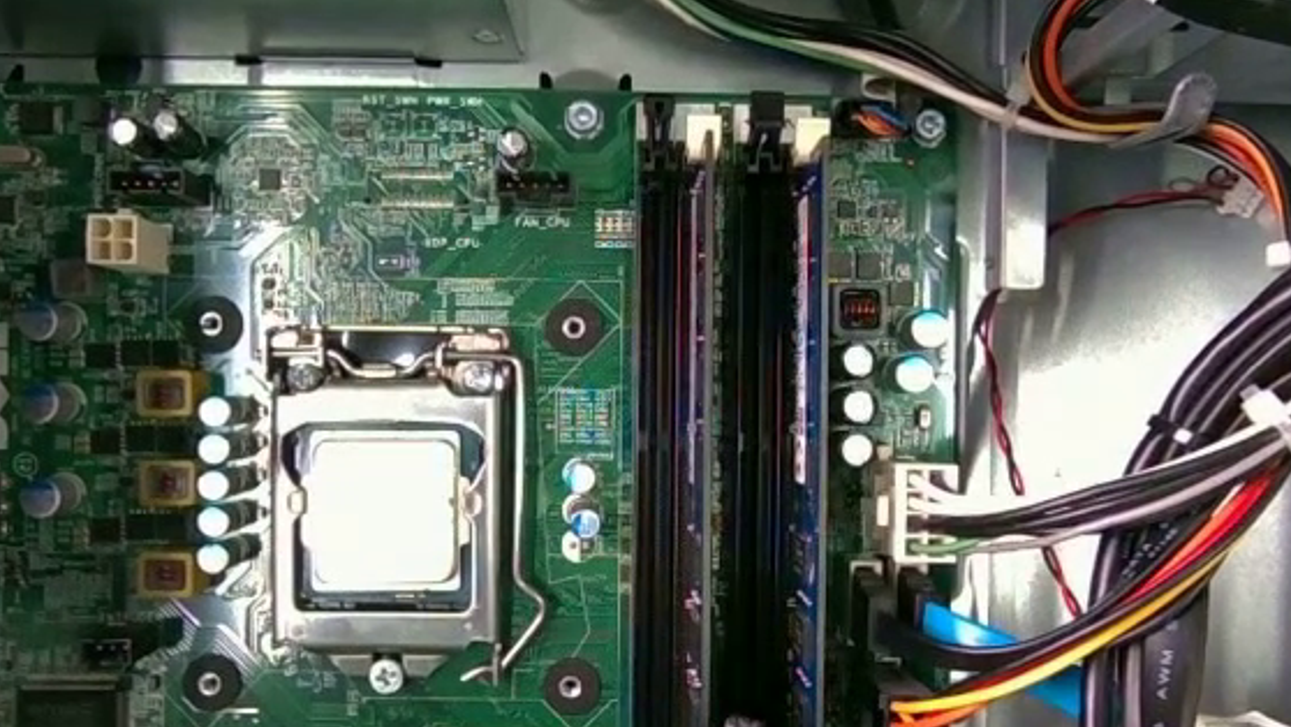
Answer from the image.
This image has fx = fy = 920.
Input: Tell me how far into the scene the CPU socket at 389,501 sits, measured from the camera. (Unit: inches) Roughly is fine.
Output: The CPU socket at 389,501 sits about 7 inches away.
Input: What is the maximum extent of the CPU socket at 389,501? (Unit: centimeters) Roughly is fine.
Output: Best guess, 7 centimeters.
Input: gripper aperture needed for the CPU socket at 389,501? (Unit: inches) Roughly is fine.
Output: Around 2 inches, I'd say.
